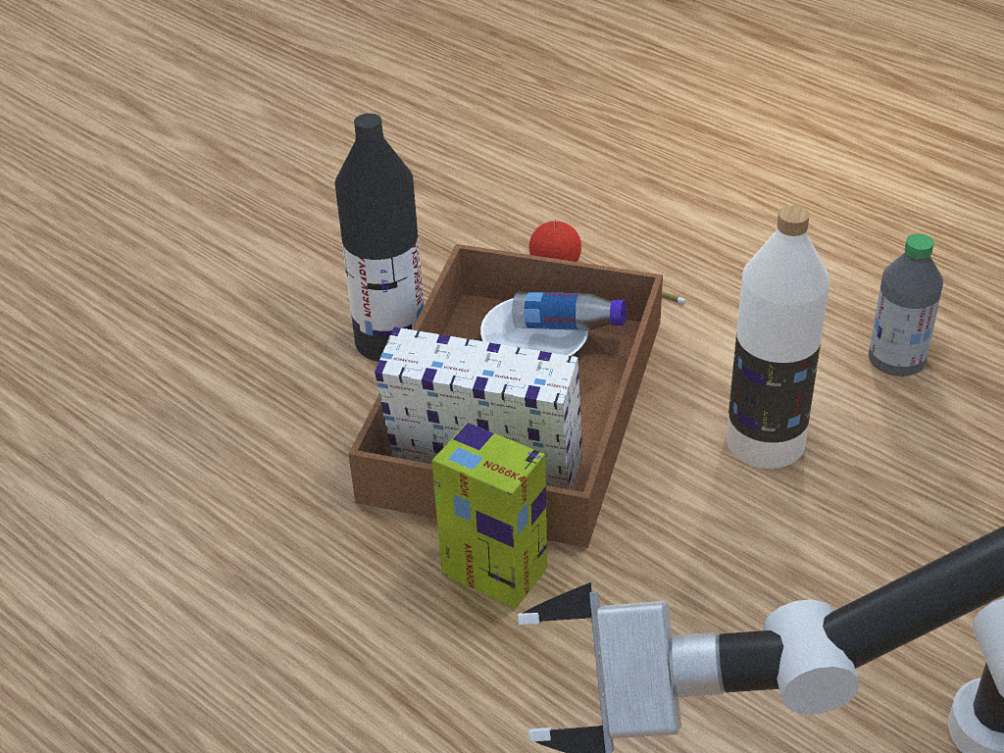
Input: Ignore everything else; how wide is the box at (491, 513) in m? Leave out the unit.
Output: 0.11
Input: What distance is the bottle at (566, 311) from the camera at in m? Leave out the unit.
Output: 1.72
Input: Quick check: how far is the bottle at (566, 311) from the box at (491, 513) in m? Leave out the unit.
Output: 0.39
